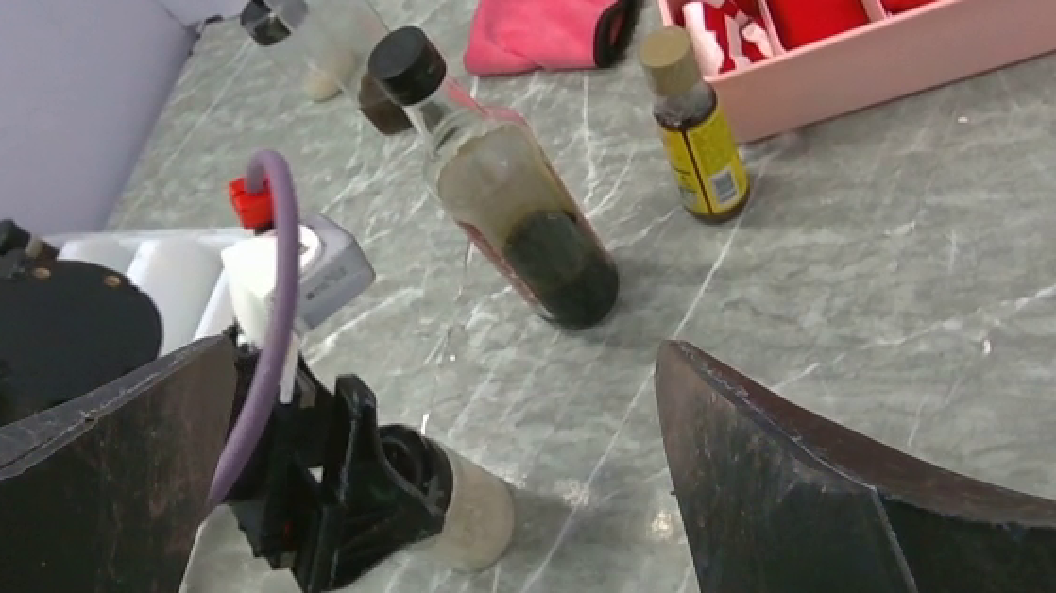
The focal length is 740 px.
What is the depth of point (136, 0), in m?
0.964
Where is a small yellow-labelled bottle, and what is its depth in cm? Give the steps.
Position in the image: (698, 138)
Edge pixels: (661, 136), (722, 115)
Size in the image = √((722 - 661)² + (136 - 115)²) = 65 px
True size ≈ 3.6 cm
Distance = focal length · true size / size in the image = 740 · 3.6 / 65 = 41.0 cm
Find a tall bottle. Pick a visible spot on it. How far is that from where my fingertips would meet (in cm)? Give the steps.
Where the fingertips would meet: pixel (439, 361), depth ≈ 14.9 cm
Tall bottle: pixel (492, 176), depth ≈ 38.2 cm
Forward = object depth - fingertip depth = 38.2 - 14.9 = 23.3 cm
Right of the fingertips ≈ 1.9 cm
Down from the fingertips ≈ -6.6 cm
Straight-line distance = √(forward² + right² + down²) = √(23.3² + 1.9² + (-6.6)²) = 24.3 cm
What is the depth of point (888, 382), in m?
0.408
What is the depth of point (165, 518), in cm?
11.8
